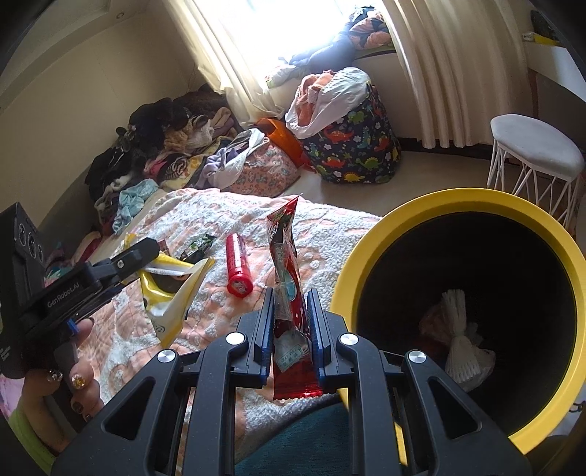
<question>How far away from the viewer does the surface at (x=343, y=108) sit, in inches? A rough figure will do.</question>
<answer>34</answer>
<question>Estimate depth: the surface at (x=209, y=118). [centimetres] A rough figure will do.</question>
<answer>153</answer>
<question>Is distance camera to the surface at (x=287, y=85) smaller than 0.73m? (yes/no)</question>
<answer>no</answer>
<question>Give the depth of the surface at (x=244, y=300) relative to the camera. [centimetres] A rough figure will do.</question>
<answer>25</answer>
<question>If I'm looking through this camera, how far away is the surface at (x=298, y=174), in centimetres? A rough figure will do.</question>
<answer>156</answer>
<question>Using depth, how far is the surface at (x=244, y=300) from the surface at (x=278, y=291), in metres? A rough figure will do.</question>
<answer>0.16</answer>
